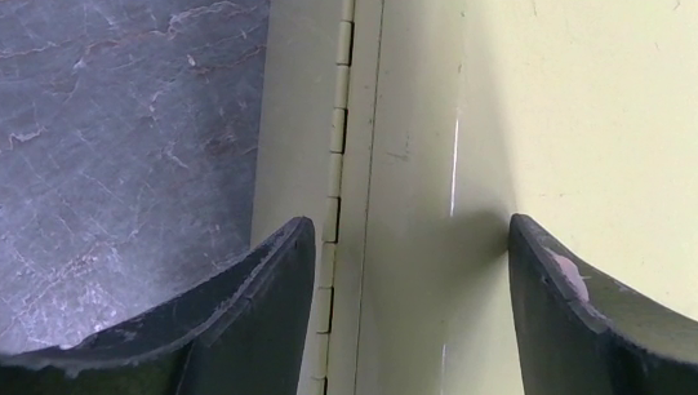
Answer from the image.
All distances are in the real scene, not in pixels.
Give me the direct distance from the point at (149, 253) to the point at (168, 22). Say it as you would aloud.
twelve centimetres
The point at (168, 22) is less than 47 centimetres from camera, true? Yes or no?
yes
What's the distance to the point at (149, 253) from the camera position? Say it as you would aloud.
thirty-one centimetres
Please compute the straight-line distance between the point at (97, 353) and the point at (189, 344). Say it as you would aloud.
one centimetre
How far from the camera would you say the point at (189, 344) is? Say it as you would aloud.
seven centimetres
